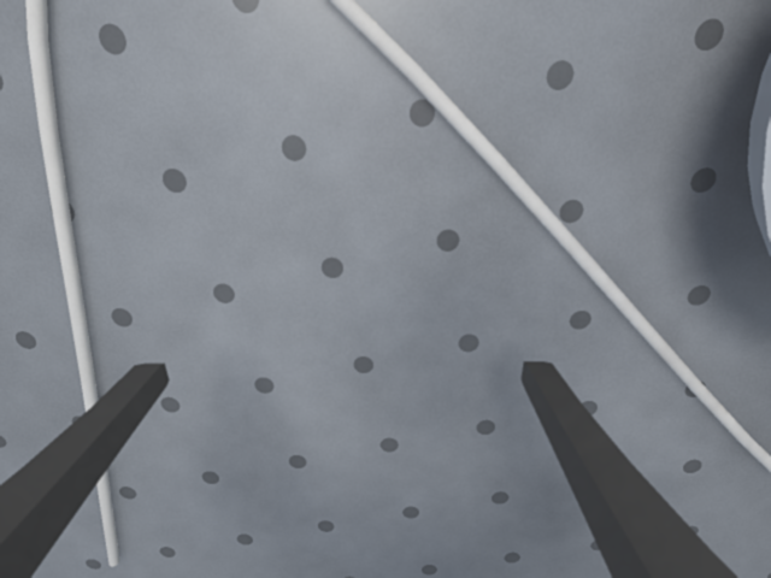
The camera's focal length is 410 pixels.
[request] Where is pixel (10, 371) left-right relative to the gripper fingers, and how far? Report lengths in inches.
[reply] Looks like 5.3 in left.
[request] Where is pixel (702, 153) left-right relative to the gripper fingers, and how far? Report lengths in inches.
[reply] Looks like 4.2 in right.
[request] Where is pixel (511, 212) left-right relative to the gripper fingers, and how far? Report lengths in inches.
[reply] Looks like 2.0 in right.
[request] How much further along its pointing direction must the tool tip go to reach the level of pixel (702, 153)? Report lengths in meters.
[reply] Looks like 0.041 m.
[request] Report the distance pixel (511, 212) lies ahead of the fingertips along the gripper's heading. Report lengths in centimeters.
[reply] Roughly 4.2 cm ahead of the tips.
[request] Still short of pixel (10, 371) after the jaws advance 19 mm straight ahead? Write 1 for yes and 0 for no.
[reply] 1
